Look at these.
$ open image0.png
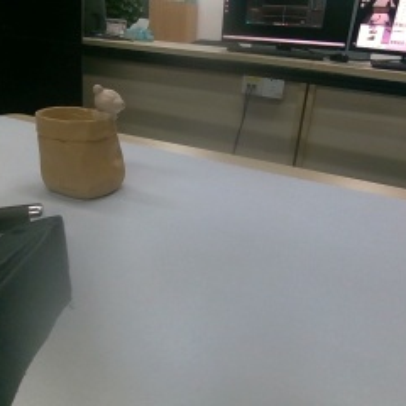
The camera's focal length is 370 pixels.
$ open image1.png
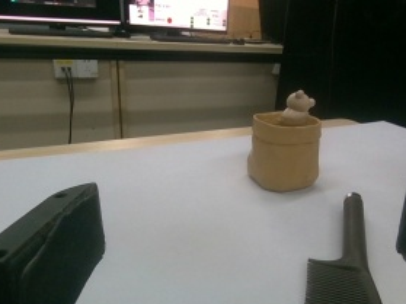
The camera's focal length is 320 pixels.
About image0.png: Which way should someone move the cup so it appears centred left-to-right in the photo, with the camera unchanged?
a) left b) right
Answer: b
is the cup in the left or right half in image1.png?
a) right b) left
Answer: a
